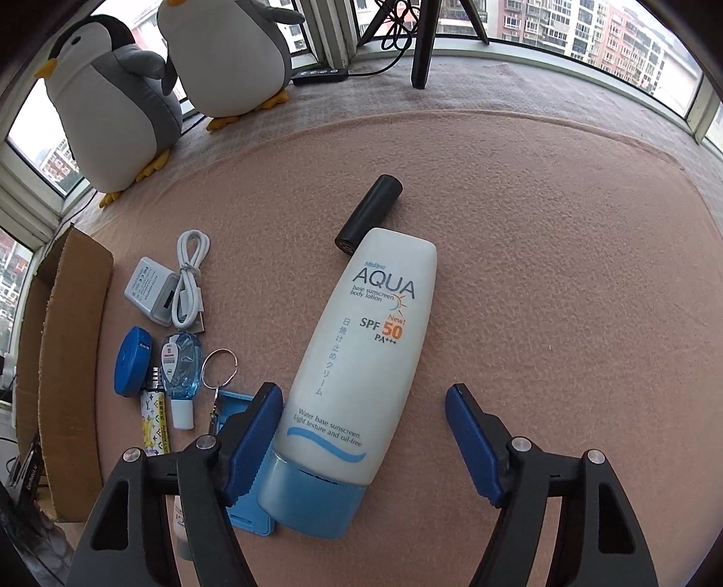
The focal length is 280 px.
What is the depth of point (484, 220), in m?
0.148
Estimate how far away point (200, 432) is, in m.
0.131
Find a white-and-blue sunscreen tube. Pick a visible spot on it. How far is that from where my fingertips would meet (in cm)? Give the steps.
Where the fingertips would meet: at (365, 390), depth: about 12.9 cm
White-and-blue sunscreen tube: at (350, 390), depth: about 10.0 cm
Ahead = object depth - fingertip depth = 10.0 - 12.9 = -2.9 cm
Right of the fingertips: about -0.6 cm
Down from the fingertips: about -0.9 cm
Straight-line distance = sqrt(ahead^2 + right^2 + down^2) = sqrt((-2.9)^2 + (-0.6)^2 + (-0.9)^2) = 3.1 cm
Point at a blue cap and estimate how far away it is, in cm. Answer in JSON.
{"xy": [310, 504], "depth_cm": 8.6}
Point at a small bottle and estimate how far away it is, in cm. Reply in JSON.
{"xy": [181, 349], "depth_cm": 13.2}
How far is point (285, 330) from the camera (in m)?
0.143
